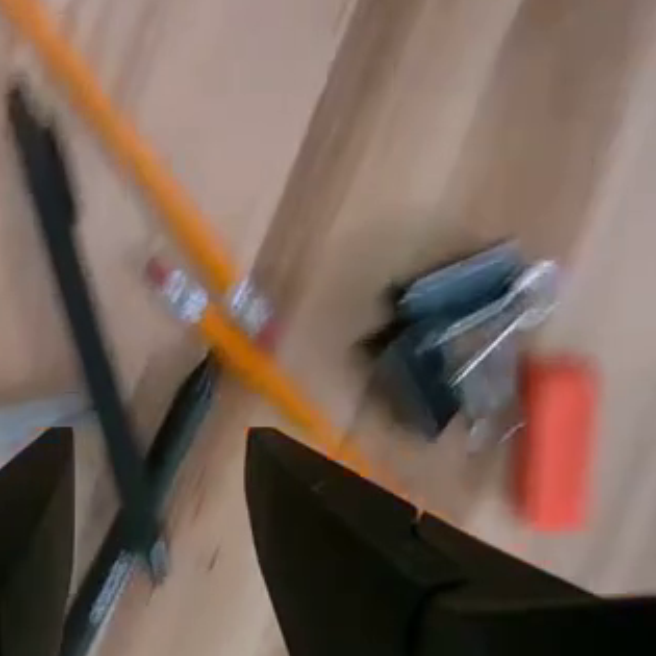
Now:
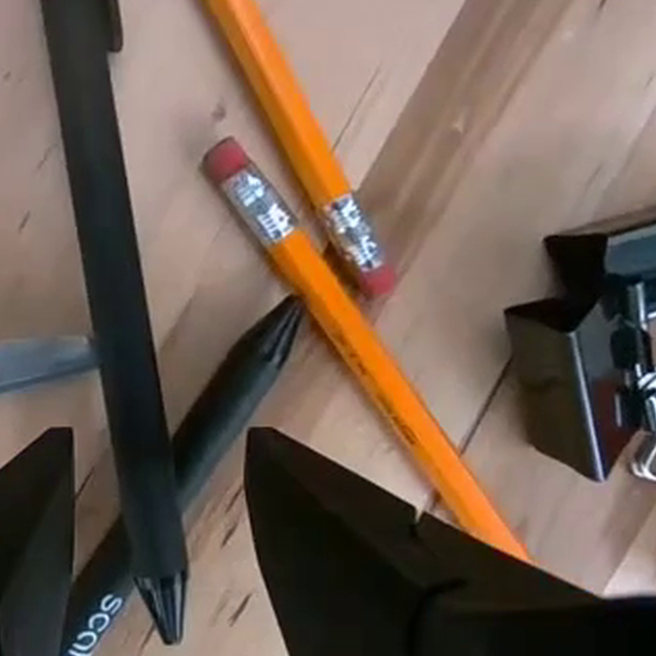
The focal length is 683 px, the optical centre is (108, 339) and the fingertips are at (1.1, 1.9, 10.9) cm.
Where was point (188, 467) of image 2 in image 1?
[157, 469]
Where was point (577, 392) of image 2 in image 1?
[417, 391]
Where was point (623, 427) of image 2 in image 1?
[447, 412]
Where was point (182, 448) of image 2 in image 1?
[153, 457]
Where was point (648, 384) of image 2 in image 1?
[454, 381]
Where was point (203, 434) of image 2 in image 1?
[166, 446]
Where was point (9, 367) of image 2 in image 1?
[36, 417]
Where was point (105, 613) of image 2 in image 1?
[116, 575]
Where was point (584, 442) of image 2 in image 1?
[420, 424]
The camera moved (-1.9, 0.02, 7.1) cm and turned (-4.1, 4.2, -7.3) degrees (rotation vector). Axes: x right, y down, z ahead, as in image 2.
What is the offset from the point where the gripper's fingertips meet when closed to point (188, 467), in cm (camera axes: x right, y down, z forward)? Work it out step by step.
Same point in image 1: (157, 469)
Lens distortion: small
With the camera's turn undone = (157, 469) rotated by (4.1, -4.2, 7.3) degrees = (93, 421)
Disparity in x = 93 − 188 = -95 px
Pixels from centre = 93 − 108 = -15 px
Depth = (focal length × move right − pixels from centre × move ahead) / disparity = (683 × (-1.9) − (-15) × 7.1) / (-95) = (-1297.7 − (-106.5)) / (-95) = -1191.2 / (-95) = 12.5 cm
Right of the camera = (x − centre x) × depth / focal length = (188 − 108) × 12.5 / 683 = 1.5 cm
Down from the camera = (y − centre y) × depth / focal length = (467 − 339) × 12.5 / 683 = 2.3 cm
Offset = (right, down, depth) − fingertips = (1.5, 2.3, 12.5) − (1.1, 1.9, 10.9) = (0.4, 0.4, 1.6) cm
Between the fingers? maybe
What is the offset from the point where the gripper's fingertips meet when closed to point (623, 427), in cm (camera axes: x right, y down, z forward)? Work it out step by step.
Same point in image 1: (447, 412)
Lens distortion: small
With the camera's turn undone = (447, 412) rotated by (4.1, -4.2, 7.3) degrees = (376, 399)
Disparity in x = 376 − 623 = -247 px
Pixels from centre = 376 − 108 = 268 px
Depth = (focal length × move right − pixels from centre × move ahead) / disparity = (683 × (-1.9) − 268 × 7.1) / (-247) = (-1297.7 − 1902.8) / (-247) = -3200.5 / (-247) = 13.0 cm
Right of the camera = (x − centre x) × depth / focal length = (623 − 108) × 13.0 / 683 = 9.8 cm
Down from the camera = (y − centre y) × depth / focal length = (427 − 339) × 13.0 / 683 = 1.7 cm
Offset = (right, down, depth) − fingertips = (9.8, 1.7, 13.0) − (1.1, 1.9, 10.9) = (8.7, -0.2, 2.1) cm
Between the fingers? no
